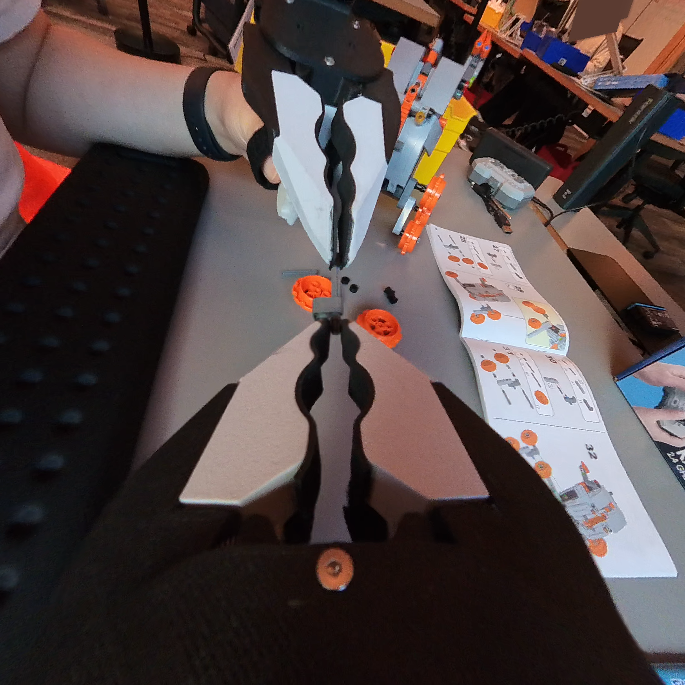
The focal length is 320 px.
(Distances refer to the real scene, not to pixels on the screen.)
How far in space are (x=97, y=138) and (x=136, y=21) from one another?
11.139 feet

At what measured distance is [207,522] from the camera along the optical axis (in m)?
0.059

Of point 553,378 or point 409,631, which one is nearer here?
point 409,631

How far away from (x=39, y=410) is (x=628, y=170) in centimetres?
266.9

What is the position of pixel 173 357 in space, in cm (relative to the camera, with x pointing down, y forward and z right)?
(1.0, 20.7, -11.2)

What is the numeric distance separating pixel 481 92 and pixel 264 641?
4.467 m

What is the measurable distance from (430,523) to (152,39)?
3.138 m

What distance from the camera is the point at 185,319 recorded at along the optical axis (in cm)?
22.8

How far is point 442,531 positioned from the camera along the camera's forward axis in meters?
0.060

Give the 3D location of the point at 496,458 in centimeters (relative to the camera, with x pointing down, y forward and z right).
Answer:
(2.7, 7.2, 3.5)

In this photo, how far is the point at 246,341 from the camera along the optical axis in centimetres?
23.1

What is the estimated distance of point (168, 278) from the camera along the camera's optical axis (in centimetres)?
22.6

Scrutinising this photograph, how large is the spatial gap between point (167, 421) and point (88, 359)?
53 millimetres

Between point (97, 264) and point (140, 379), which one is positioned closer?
point (140, 379)

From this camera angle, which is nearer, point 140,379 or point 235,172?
point 140,379

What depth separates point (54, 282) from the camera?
19.2 cm

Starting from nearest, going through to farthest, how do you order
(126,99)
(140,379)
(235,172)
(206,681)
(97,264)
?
(206,681) < (140,379) < (97,264) < (126,99) < (235,172)

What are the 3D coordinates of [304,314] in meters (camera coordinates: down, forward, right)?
(-0.023, 0.262, -0.032)

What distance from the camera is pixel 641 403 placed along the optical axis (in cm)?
30.4

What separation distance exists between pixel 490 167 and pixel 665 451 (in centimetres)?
43.9

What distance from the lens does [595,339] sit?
0.367 meters

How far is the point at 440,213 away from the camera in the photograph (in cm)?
44.2

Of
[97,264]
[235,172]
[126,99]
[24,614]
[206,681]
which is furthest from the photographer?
[235,172]
